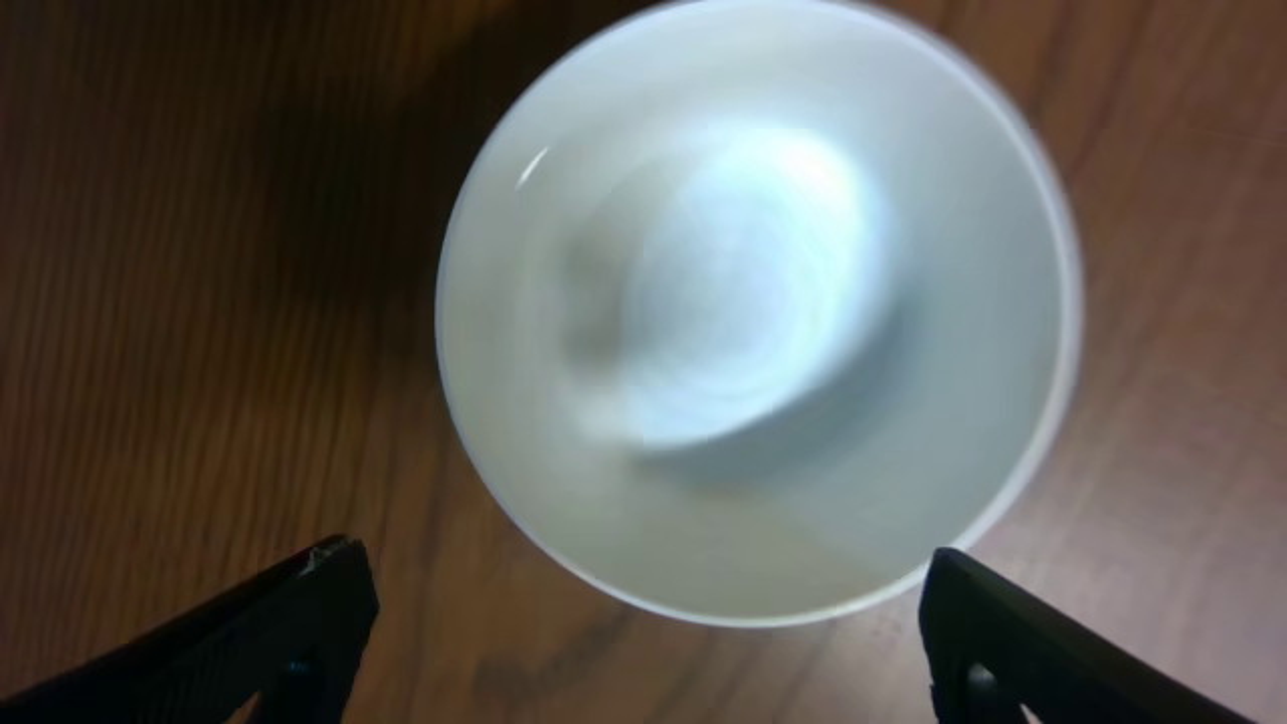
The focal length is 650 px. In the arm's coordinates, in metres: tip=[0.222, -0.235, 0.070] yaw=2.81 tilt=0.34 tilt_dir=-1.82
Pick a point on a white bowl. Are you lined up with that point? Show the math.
White bowl: at (761, 274)
Spot straight below the gripper: (647, 469)
Gap right in the image ~ 0.029 m
Gap up in the image ~ 0.049 m
Image right, in the arm's axes = (cos(yaw), sin(yaw)) = (cos(2.81), sin(2.81)) = (-0.946, 0.326)
Image up, in the arm's axes = (-sin(yaw), cos(yaw)) = (-0.326, -0.946)
Move = gap right * image right + gap up * image up = 0.029 * (-0.946, 0.326) + 0.049 * (-0.326, -0.946) = (-0.043, -0.037) m
New position = tip + move = (0.222, -0.235) + (-0.043, -0.037) = (0.179, -0.272) m
Distance to move = sqrt((-0.043)**2 + (-0.037)**2) = 0.057 m
Lined up (within 0.02 m)? 0.057 >= 0.02, so no
